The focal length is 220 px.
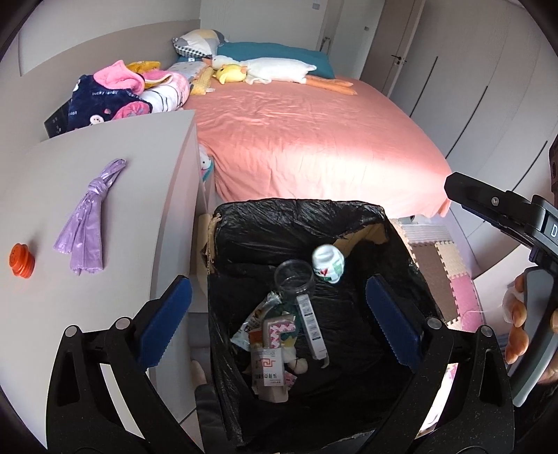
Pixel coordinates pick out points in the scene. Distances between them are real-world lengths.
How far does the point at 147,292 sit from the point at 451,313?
1.55 m

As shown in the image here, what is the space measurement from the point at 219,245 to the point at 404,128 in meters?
1.44

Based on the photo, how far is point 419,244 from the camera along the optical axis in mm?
1248

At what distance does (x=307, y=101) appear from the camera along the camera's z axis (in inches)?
45.01

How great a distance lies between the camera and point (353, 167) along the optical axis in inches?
36.02

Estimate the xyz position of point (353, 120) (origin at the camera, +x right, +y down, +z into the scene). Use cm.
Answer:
(41.9, -58.1, 108.4)

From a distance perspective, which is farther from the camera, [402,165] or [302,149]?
[402,165]

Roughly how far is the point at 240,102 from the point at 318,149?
51.9cm

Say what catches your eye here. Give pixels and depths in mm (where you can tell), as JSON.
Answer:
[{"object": "purple bag", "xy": [87, 223]}, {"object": "orange cap", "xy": [21, 260]}, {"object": "pink bed", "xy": [307, 139], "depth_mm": 877}, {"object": "black bag", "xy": [300, 216], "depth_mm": 379}, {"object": "white drink bottle", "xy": [327, 263], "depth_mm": 448}, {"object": "clear cup", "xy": [293, 276]}]

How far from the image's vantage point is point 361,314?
454 millimetres

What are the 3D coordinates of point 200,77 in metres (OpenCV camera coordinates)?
(-0.509, -0.925, 1.081)

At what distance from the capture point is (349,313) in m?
0.46

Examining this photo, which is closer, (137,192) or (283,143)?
(137,192)

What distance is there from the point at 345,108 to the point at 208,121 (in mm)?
859

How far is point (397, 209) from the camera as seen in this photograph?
3.828 feet

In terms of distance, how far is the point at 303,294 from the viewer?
45.7 cm

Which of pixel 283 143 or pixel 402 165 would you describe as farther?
pixel 402 165

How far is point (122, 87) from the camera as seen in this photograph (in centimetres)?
38.1
